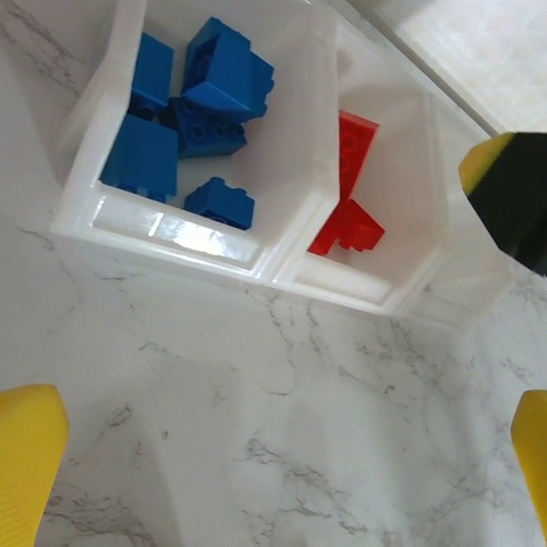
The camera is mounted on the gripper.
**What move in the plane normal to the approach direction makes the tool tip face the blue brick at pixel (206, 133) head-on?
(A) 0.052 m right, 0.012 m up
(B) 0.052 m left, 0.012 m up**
(B)

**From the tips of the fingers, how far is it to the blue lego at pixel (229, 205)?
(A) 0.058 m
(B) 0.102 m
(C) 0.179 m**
(C)

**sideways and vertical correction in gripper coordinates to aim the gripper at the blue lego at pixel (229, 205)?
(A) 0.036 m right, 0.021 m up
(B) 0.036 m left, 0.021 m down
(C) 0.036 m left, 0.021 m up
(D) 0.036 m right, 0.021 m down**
(B)

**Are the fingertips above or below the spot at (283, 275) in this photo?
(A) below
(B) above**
(A)

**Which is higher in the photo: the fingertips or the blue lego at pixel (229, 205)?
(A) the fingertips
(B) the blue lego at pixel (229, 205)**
(B)

